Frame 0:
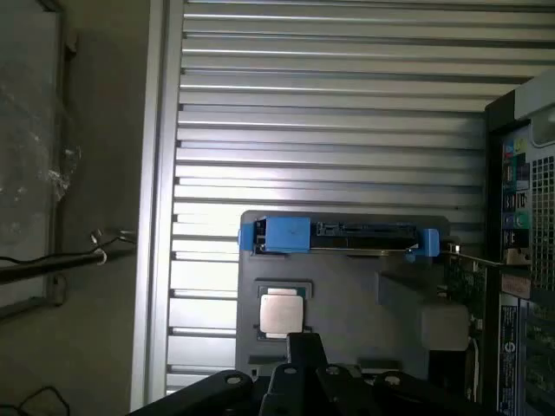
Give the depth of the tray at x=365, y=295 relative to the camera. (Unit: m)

around 0.342 m

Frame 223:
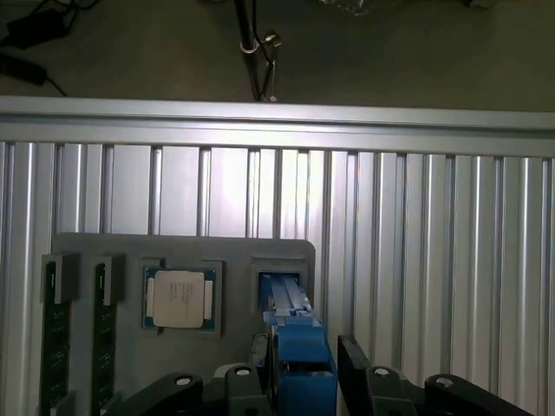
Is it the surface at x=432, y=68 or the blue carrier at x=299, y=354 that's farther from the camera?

the surface at x=432, y=68

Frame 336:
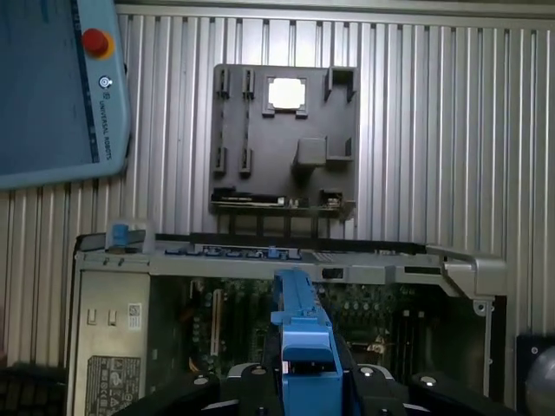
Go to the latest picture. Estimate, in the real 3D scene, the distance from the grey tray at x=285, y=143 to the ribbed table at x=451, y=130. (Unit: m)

around 0.245 m

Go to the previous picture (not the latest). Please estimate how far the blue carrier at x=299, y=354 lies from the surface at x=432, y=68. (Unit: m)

around 1.254 m

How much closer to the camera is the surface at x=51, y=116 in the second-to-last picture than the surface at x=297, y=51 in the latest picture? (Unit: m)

0.223 m

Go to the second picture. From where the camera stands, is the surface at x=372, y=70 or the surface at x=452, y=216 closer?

the surface at x=452, y=216

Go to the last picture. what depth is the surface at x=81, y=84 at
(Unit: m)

around 0.457 m

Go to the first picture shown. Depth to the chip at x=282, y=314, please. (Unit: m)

around 0.331 m

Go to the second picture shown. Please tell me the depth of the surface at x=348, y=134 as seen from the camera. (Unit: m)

around 0.277 m

